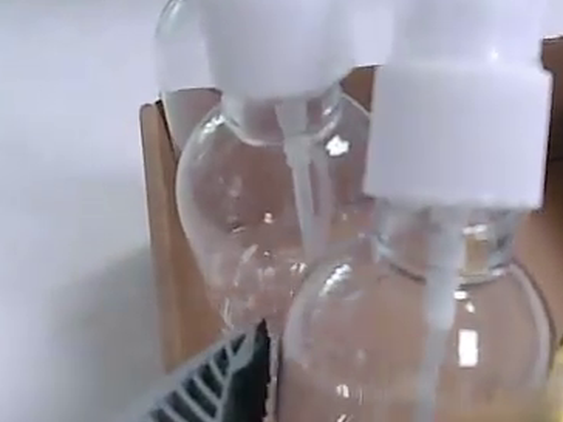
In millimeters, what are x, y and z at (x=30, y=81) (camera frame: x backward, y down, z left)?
(-376, -67, 130)

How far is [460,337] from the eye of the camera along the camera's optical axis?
10.1 centimetres

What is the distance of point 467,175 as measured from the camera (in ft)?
0.295

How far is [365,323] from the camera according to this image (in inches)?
4.13

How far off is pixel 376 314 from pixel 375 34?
12.74 inches

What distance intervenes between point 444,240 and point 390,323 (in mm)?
16

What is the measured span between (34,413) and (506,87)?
195 millimetres

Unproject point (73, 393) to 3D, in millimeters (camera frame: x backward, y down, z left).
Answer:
(-234, 60, 68)

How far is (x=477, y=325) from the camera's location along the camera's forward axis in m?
0.102

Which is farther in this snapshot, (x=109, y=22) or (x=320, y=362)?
(x=109, y=22)

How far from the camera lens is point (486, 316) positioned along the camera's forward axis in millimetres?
102

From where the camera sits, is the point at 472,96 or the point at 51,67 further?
the point at 51,67

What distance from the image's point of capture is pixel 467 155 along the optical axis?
9.0 centimetres

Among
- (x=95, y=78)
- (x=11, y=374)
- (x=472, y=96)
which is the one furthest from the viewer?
(x=95, y=78)

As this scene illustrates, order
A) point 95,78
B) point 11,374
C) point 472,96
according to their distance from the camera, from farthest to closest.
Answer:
point 95,78 > point 11,374 > point 472,96

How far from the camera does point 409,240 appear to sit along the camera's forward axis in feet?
0.322

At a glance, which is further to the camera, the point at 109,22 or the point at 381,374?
the point at 109,22

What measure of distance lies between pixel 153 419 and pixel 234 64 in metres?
0.068

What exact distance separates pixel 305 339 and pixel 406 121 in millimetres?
41

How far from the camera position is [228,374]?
0.354 feet

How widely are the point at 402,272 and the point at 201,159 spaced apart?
0.072 meters

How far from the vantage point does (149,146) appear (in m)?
0.234

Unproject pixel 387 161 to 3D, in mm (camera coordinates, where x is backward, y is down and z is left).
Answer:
(-94, -7, -14)
